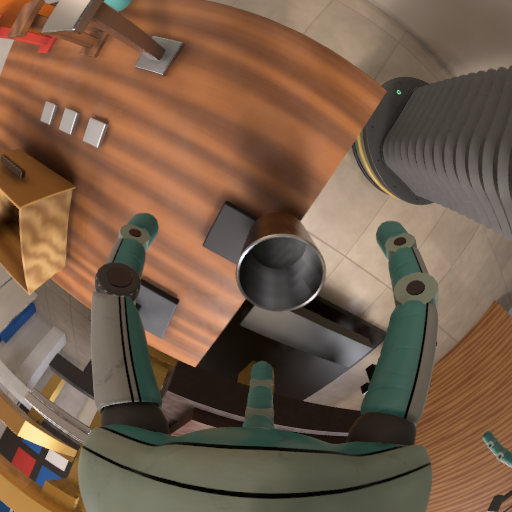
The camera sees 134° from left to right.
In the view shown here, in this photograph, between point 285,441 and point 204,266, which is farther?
point 204,266

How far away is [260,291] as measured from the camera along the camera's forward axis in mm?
190

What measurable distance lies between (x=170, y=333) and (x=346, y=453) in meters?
0.343

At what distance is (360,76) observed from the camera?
153 millimetres

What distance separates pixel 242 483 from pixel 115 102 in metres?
0.303

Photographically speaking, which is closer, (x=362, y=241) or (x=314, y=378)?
(x=362, y=241)

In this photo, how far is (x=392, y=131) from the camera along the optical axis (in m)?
0.580

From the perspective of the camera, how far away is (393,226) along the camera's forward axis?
10.0 centimetres

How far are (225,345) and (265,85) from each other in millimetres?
1453

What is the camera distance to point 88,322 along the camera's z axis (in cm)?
153.0

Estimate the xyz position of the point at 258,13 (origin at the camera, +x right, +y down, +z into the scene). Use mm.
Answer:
(12, -1155, 575)

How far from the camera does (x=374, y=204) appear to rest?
978 millimetres

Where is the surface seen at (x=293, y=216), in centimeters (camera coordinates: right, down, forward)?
(3.6, -3.8, 20.8)

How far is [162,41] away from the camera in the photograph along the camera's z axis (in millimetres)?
135

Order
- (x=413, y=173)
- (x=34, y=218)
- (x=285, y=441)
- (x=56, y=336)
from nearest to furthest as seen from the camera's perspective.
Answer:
(x=285, y=441) < (x=34, y=218) < (x=413, y=173) < (x=56, y=336)

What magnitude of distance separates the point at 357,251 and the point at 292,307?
1061mm

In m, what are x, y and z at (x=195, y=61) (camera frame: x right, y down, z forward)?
(-0.062, -0.199, 0.155)

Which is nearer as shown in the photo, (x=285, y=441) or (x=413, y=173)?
(x=285, y=441)

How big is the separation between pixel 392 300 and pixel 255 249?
1.389 metres

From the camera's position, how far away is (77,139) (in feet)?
0.619

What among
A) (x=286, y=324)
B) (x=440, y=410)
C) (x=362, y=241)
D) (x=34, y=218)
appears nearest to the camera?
(x=34, y=218)

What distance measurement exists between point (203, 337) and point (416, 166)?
69.2 cm

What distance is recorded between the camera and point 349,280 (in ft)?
3.867
